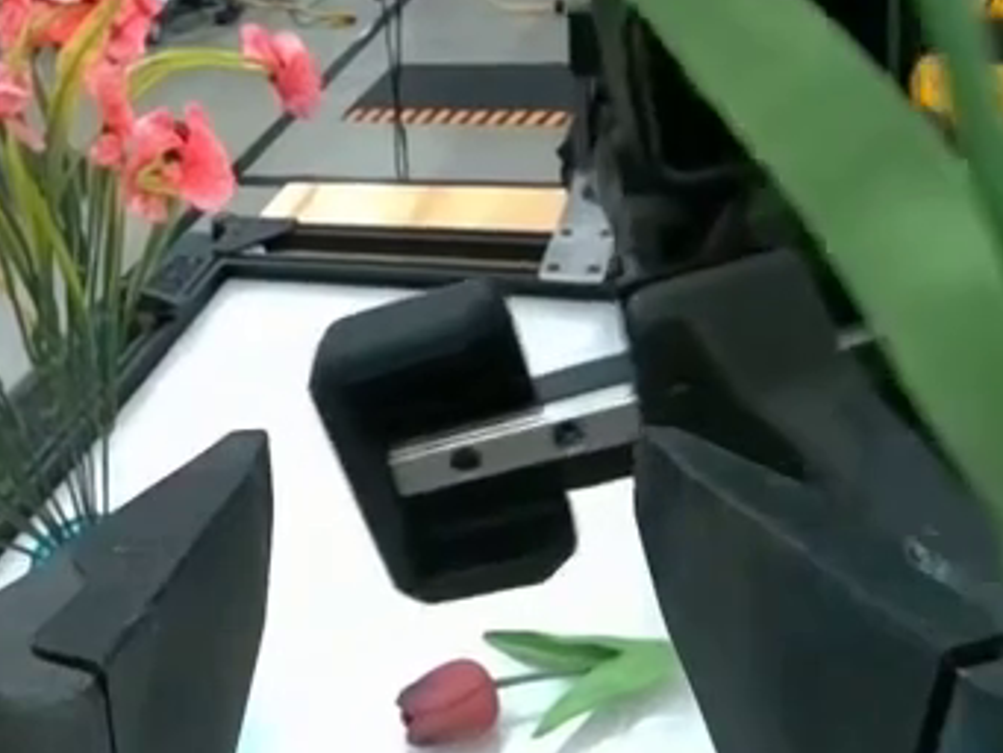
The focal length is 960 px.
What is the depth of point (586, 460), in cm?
18.0
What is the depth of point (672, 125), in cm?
17.0
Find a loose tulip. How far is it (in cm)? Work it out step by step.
Location: (451, 701)
Endpoints: (398, 702), (498, 702)
Apparent span = 498 − 398 = 100 px
Real span ≈ 4.7 cm
Distance = focal length × real span / apparent span = 960 × 4.7 / 100 = 45.1 cm
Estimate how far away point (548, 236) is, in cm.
80.1
